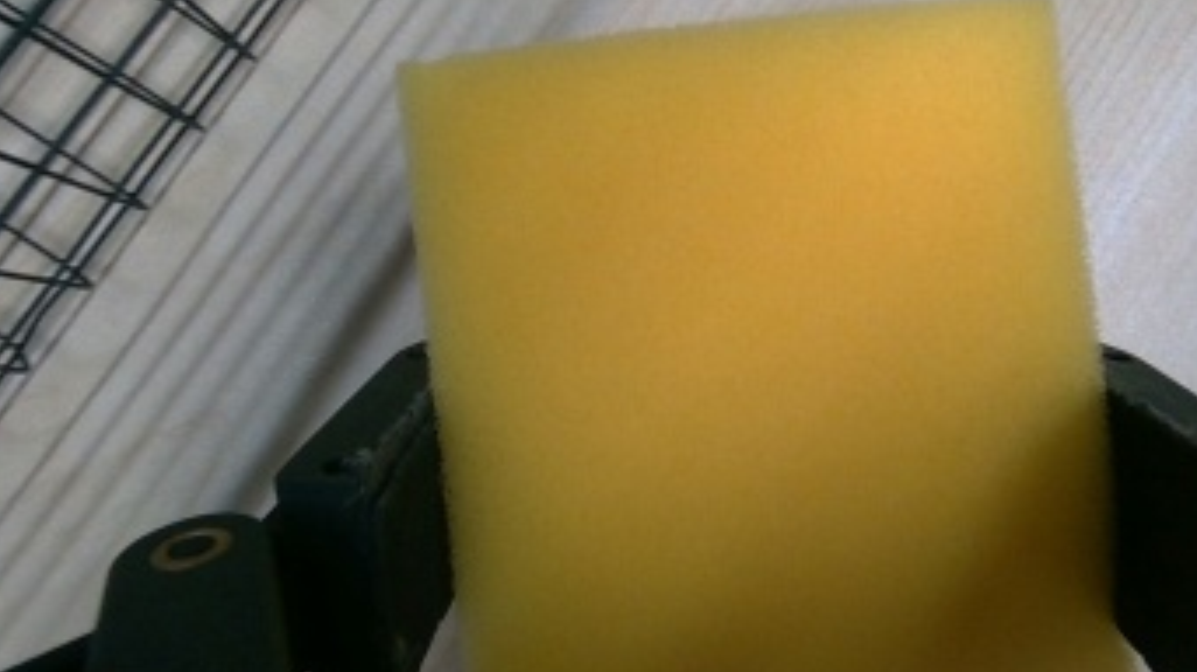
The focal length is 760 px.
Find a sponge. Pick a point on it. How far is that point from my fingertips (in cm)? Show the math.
Where the fingertips would meet: at (758, 369), depth: about 11.2 cm
Sponge: at (747, 218), depth: about 6.7 cm
Ahead = object depth - fingertip depth = 6.7 - 11.2 = -4.5 cm
Right of the fingertips: about -0.5 cm
Down from the fingertips: about -1.6 cm
Straight-line distance = sqrt(ahead^2 + right^2 + down^2) = sqrt((-4.5)^2 + (-0.5)^2 + (-1.6)^2) = 4.8 cm
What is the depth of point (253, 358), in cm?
11.1
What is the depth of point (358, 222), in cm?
11.3
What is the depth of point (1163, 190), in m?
0.122
